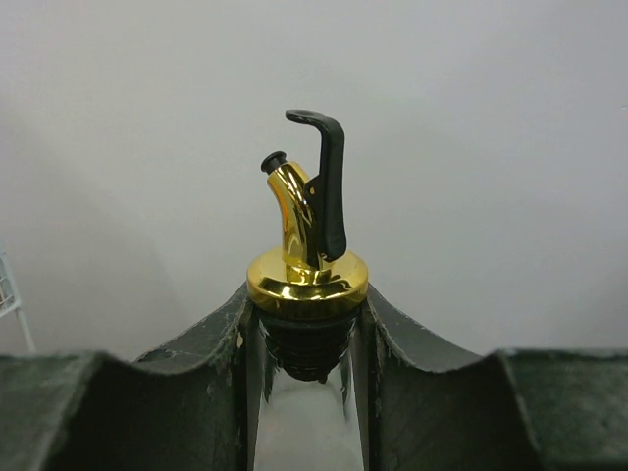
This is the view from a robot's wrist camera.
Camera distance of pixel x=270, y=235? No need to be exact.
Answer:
About 35 centimetres
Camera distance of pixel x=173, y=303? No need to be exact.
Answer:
About 38 centimetres
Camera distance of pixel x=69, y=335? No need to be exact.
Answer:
About 40 centimetres
